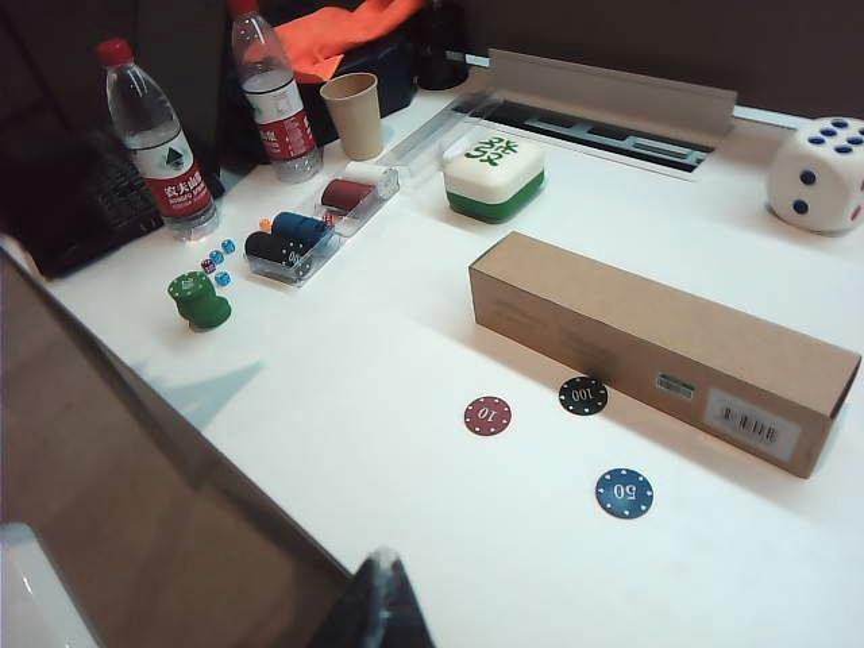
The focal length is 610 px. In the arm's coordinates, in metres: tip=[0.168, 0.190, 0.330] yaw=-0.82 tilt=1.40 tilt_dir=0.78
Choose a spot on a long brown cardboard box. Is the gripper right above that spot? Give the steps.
Long brown cardboard box: pixel (658, 343)
Where the gripper would land: below the image
Offset right in the image ≈ 0.125 m
Offset up in the image ≈ 0.277 m
Image right, in the arm's axes = (cos(yaw), sin(yaw)) = (cos(-0.82), sin(-0.82)) = (0.682, -0.731)
Image up, in the arm's axes = (-sin(yaw), cos(yaw)) = (0.731, 0.682)
Move = offset right × image right + offset up × image up = 0.125 × (0.682, -0.731) + 0.277 × (0.731, 0.682) = (0.288, 0.098) m
Goal = tip + move = (0.168, 0.190) + (0.288, 0.098) = (0.456, 0.288) m
Length of the move = √(0.288² + 0.098²) = 0.304 m
Lined up (within 0.02 m)? 0.304 ≥ 0.02, so no
